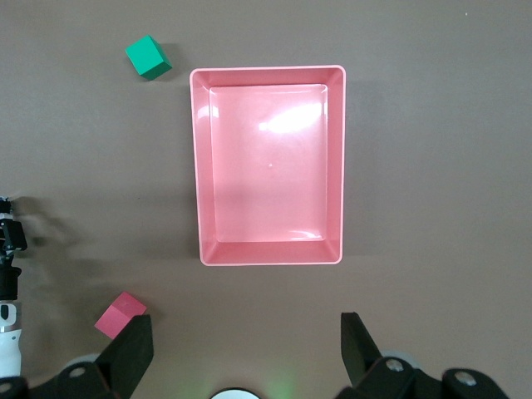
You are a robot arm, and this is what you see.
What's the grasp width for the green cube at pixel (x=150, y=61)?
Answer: About 2.2 inches.
